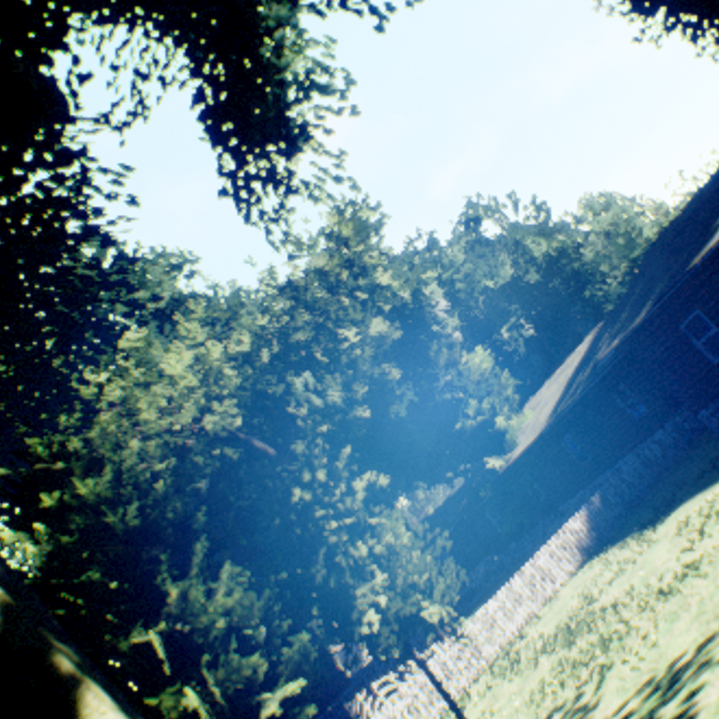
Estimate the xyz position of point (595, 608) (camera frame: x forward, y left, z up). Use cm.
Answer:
(1542, -538, -561)

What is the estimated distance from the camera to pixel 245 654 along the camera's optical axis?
3150 cm

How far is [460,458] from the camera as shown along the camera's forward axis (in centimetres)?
3994

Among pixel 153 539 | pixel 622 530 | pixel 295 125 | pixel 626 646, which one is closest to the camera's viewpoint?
pixel 626 646

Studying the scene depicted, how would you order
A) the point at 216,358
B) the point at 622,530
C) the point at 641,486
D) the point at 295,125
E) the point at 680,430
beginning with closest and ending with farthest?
the point at 295,125 → the point at 622,530 → the point at 641,486 → the point at 680,430 → the point at 216,358

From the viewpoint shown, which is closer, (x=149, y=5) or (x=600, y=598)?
(x=600, y=598)

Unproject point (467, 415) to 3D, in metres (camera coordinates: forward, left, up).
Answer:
(40.17, -6.43, -3.17)

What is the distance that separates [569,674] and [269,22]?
17.2 m

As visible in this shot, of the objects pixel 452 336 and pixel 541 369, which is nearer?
pixel 452 336

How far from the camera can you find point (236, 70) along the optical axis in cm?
2007

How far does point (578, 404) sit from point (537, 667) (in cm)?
1820

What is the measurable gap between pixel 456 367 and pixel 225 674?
19.3m

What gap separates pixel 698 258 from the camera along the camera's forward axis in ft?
58.4

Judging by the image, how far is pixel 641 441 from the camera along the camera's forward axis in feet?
96.9

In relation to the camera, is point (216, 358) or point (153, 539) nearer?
point (153, 539)

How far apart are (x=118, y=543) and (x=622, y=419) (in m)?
21.9

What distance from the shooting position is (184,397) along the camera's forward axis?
111 ft

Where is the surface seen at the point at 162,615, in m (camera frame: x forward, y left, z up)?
(30.91, 7.79, -10.42)

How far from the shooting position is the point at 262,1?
61.2ft

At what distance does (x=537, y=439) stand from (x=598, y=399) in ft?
13.2

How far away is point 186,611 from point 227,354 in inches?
461

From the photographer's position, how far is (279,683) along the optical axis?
30.2m

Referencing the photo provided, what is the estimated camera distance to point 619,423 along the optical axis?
3009 centimetres
